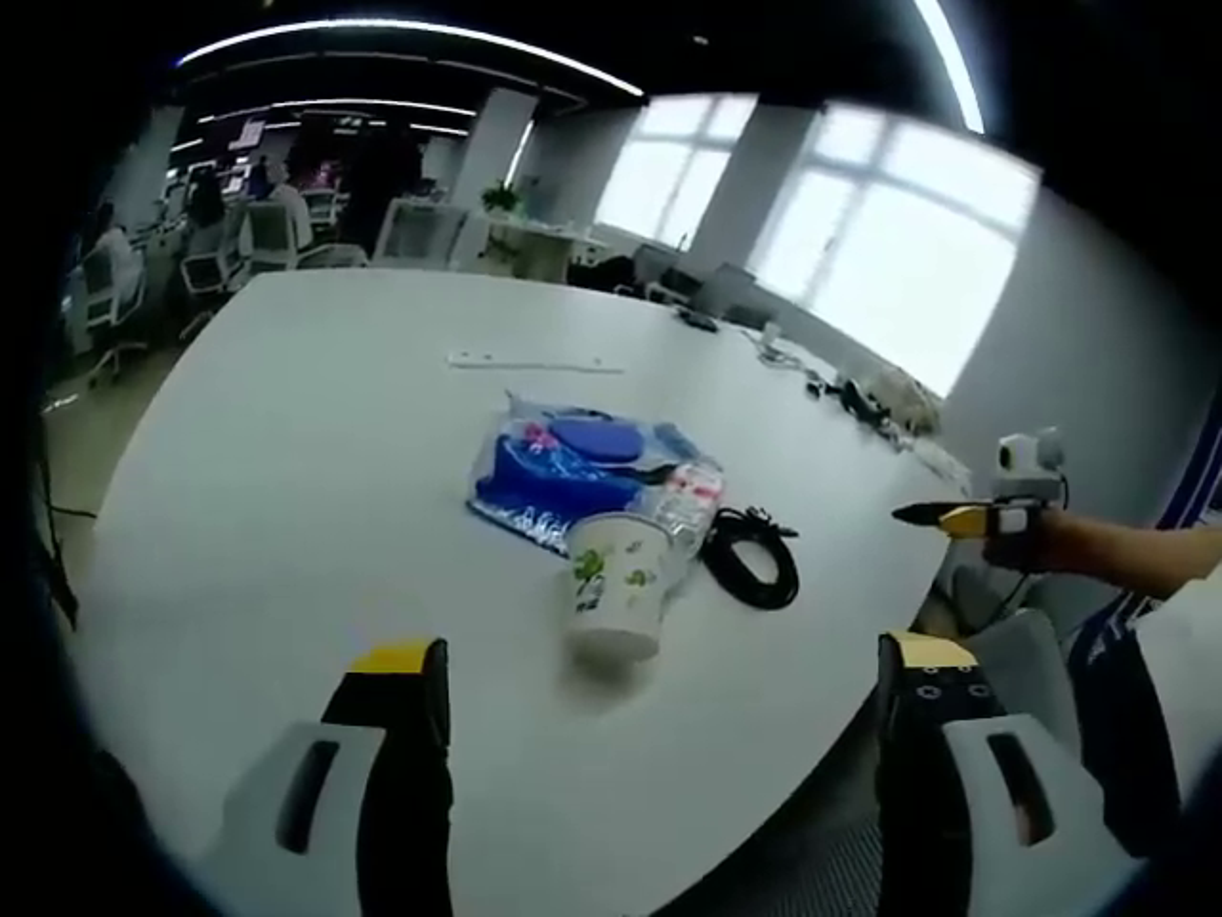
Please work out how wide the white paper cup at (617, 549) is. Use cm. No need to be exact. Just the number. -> 6
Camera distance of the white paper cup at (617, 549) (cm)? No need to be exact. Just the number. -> 24
